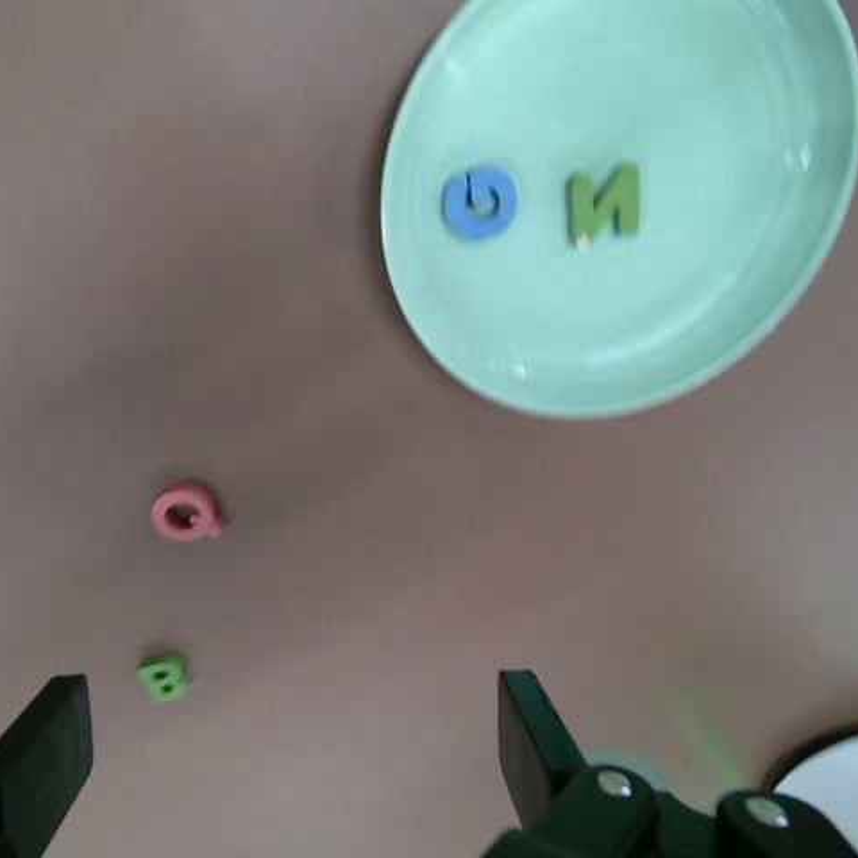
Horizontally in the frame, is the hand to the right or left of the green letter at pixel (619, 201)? left
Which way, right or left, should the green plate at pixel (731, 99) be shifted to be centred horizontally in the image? left
